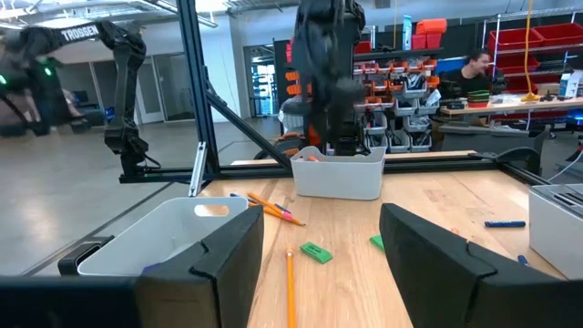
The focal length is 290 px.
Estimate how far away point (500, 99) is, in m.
2.305
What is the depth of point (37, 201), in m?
3.174
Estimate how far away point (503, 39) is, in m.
3.512
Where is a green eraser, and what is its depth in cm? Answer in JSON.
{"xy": [312, 251], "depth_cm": 42.9}
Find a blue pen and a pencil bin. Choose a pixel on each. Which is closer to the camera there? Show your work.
Blue pen: pixel (490, 223), depth ≈ 46.0 cm
Pencil bin: pixel (341, 177), depth ≈ 59.4 cm
Compare the depths: 46.0 < 59.4
Answer: blue pen
